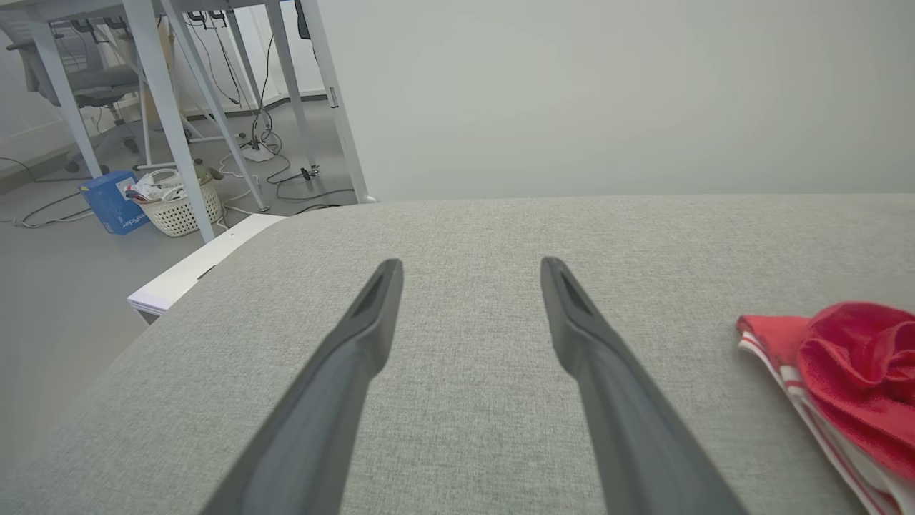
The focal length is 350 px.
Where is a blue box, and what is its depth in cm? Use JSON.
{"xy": [122, 217], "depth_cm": 135.7}
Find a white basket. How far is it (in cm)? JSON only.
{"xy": [169, 213], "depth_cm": 121.9}
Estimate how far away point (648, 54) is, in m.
0.490
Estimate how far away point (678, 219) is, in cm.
32.9
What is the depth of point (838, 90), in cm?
46.4
